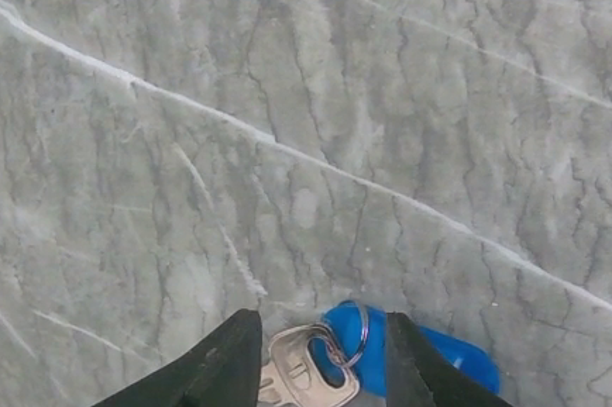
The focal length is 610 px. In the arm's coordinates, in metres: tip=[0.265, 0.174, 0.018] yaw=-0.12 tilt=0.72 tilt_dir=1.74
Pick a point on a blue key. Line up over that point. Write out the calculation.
Blue key: at (349, 335)
Going straight down, the gripper lands at: (329, 313)
Gap right in the picture ~ 0.005 m
Gap up in the picture ~ -0.005 m
Picture right, in the arm's axes = (cos(yaw), sin(yaw)) = (cos(-0.12), sin(-0.12)) = (0.993, -0.120)
Picture up, in the arm's axes = (-sin(yaw), cos(yaw)) = (0.120, 0.993)
Move = gap right * picture right + gap up * picture up = 0.005 * (0.993, -0.120) + (-0.005) * (0.120, 0.993) = (0.004, -0.006) m
Target = tip + move = (0.265, 0.174) + (0.004, -0.006) = (0.269, 0.168) m
Distance to move = sqrt(0.004**2 + (-0.006)**2) = 0.007 m
Lined up before the move (within 0.02 m)? 0.007 < 0.02, so yes
